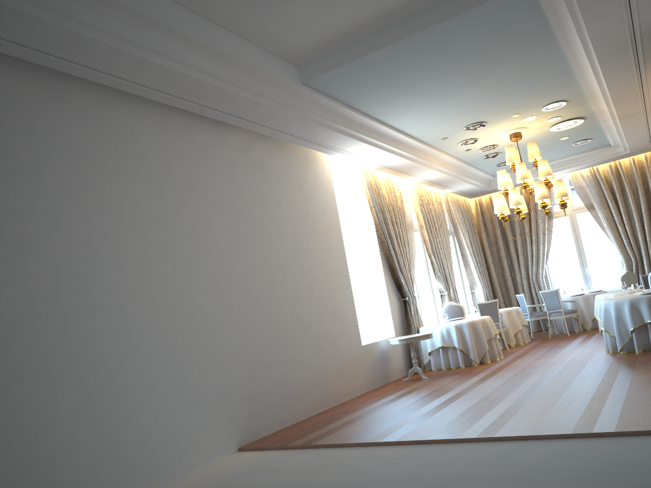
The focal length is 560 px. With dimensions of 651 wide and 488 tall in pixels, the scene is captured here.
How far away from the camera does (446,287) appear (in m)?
13.4

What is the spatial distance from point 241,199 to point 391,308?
14.6 feet

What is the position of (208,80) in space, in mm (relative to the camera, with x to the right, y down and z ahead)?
(-1282, -1799, 6196)

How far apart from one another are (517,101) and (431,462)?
6.68 meters

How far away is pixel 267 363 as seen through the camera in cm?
742

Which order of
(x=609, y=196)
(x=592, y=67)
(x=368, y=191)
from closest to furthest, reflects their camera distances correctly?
1. (x=592, y=67)
2. (x=368, y=191)
3. (x=609, y=196)

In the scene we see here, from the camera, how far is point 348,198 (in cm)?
1145

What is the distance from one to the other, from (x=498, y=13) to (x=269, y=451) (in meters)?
5.54

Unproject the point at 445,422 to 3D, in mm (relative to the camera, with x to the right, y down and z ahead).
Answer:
(1294, 1916, 6058)

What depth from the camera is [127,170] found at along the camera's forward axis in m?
6.12

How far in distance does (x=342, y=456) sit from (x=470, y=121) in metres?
6.67

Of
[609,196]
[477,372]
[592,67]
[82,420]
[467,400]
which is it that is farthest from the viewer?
[609,196]

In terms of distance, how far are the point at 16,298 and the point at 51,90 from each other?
6.91 ft

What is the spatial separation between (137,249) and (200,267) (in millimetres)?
926

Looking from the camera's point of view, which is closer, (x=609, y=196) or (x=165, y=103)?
(x=165, y=103)

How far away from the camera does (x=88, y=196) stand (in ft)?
18.5

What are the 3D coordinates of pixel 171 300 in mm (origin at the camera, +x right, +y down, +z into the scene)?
(-1703, 631, 6254)

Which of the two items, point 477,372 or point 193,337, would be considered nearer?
point 193,337

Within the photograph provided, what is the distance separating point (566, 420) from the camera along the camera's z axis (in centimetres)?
524

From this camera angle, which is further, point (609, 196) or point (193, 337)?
point (609, 196)

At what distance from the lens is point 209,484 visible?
5.33 metres

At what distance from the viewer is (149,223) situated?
622cm

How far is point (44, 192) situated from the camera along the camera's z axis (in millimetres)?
5227
